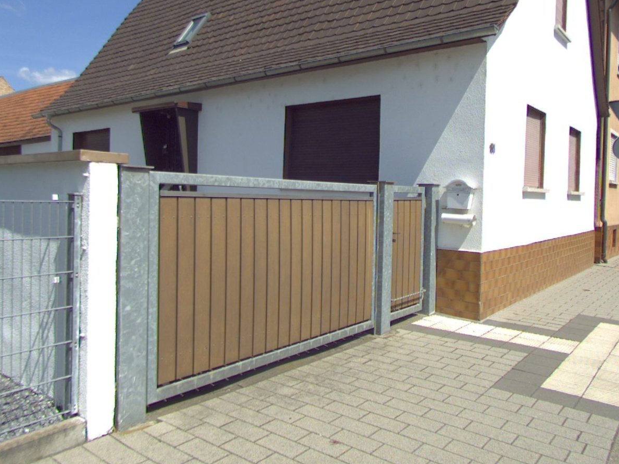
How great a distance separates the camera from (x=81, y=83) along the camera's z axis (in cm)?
1356

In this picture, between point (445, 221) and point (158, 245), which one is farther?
point (445, 221)

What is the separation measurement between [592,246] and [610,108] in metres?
3.74

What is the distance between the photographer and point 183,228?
11.9 ft

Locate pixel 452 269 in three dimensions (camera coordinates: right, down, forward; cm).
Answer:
(182, 45, 674)

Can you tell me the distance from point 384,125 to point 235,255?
4.00 m

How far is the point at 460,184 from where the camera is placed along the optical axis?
6.59 meters

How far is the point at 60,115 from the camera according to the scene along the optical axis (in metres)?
13.1

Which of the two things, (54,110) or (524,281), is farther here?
(54,110)

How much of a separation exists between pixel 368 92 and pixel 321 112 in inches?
39.5

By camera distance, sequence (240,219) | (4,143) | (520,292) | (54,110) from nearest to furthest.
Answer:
1. (240,219)
2. (520,292)
3. (54,110)
4. (4,143)

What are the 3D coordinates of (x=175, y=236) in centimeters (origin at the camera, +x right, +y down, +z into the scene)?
(-94, 3, 358)

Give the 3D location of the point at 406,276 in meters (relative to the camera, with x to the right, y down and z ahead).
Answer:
(1.17, 0.51, 6.35)

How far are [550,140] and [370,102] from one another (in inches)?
139

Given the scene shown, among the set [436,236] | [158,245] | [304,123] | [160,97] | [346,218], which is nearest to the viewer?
[158,245]

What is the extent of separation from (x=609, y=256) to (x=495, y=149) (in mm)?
8267

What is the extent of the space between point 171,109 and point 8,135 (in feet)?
48.8

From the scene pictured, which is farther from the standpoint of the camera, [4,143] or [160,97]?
[4,143]

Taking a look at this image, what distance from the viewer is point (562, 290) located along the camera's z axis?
28.5 feet

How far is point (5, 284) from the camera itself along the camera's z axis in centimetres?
383

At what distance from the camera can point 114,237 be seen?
3.15m

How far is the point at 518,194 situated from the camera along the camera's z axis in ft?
24.9

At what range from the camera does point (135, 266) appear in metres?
3.21
